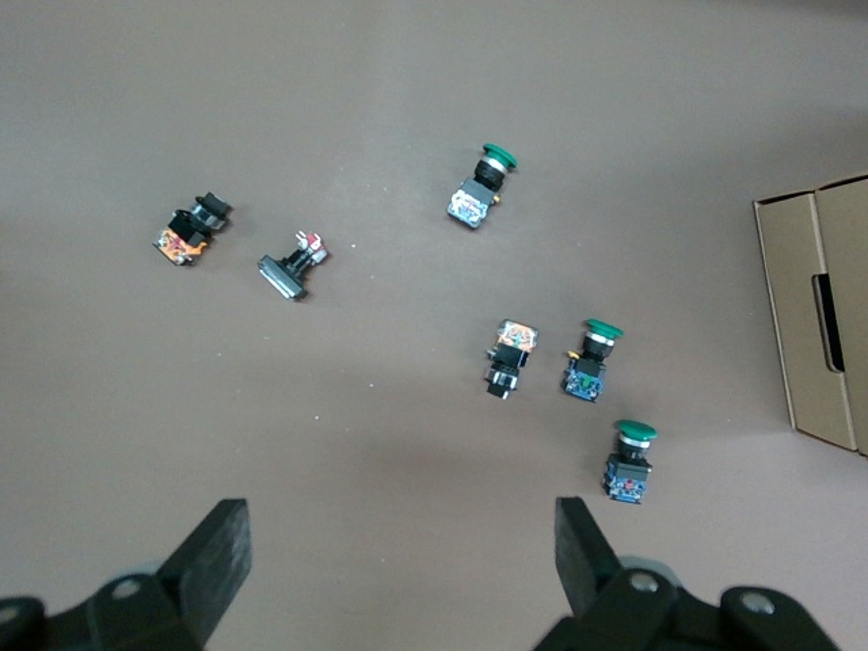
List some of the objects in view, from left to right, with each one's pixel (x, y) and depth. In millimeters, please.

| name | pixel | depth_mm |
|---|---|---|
| small toy figure | [189, 232] | 513 |
| small toy figure | [286, 274] | 512 |
| small toy figure | [472, 201] | 506 |
| small toy figure | [516, 341] | 520 |
| small toy figure | [585, 375] | 517 |
| small toy figure | [628, 469] | 521 |
| cardboard box | [814, 243] | 455 |

